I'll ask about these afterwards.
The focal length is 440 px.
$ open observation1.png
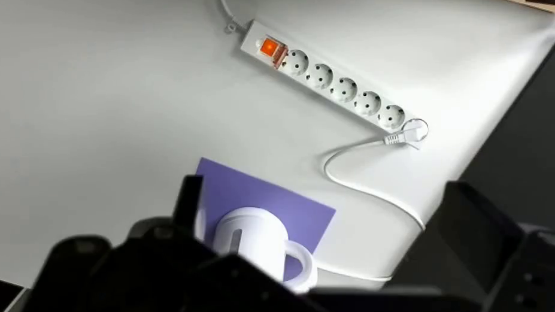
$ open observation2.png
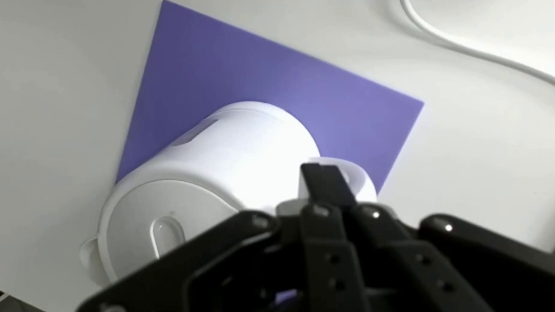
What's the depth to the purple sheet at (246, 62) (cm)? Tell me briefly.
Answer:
Along the camera's viewing axis, the purple sheet at (246, 62) is 41.5 cm out.
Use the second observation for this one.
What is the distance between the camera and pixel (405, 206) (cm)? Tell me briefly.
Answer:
The range from the camera to pixel (405, 206) is 42.3 cm.
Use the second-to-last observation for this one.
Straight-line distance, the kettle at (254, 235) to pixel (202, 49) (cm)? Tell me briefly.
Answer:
The vector from the kettle at (254, 235) to pixel (202, 49) has a length of 31.9 cm.
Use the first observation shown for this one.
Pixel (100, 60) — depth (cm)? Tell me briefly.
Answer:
Pixel (100, 60) is at a depth of 70.6 cm.
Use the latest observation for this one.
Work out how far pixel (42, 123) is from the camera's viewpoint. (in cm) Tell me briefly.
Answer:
Pixel (42, 123) appears at a camera distance of 48.8 cm.
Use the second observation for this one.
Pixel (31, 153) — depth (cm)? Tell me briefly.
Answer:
Pixel (31, 153) has a depth from the camera of 50.4 cm.
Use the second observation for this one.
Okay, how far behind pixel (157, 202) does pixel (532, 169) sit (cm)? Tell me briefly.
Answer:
The depth gap between pixel (157, 202) and the farther pixel (532, 169) is 12.4 cm.
